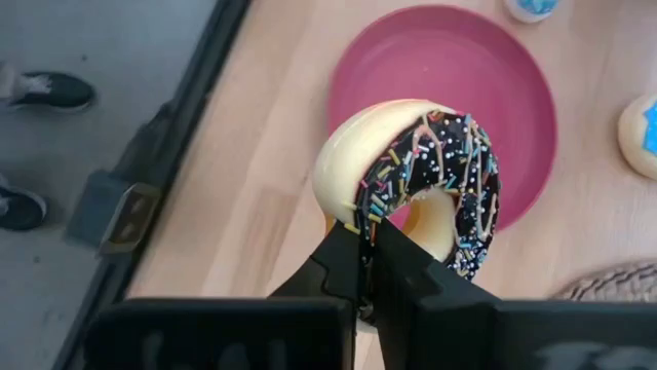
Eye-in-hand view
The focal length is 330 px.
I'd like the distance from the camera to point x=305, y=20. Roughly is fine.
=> Around 295mm.
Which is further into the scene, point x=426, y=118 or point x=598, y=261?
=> Point x=598, y=261.
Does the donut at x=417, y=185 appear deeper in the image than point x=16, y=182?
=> No.
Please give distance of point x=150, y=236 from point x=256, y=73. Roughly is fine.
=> Around 159mm.
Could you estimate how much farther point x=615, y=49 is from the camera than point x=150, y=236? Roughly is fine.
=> Around 73mm.
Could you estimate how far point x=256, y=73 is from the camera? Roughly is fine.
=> Around 283mm.
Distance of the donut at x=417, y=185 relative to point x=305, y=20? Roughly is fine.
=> Around 244mm.
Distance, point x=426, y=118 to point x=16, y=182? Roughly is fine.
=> Around 983mm.
